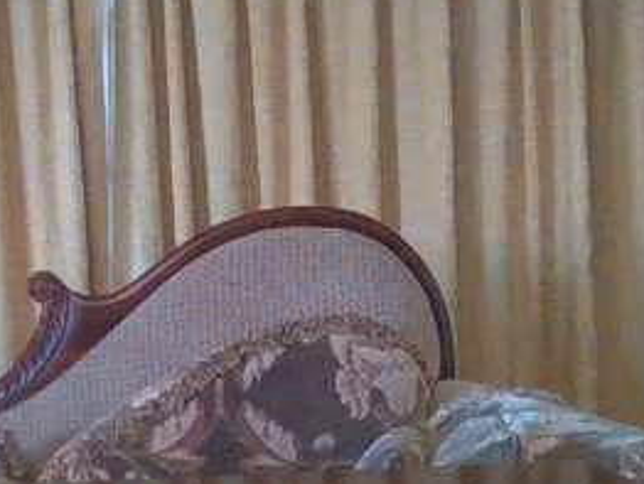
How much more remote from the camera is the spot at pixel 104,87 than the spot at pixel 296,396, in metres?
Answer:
0.74 meters.
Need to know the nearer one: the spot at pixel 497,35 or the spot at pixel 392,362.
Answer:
The spot at pixel 392,362.
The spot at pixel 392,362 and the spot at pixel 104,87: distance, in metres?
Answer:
1.12 meters.
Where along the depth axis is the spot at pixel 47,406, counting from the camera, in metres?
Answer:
1.82 meters.
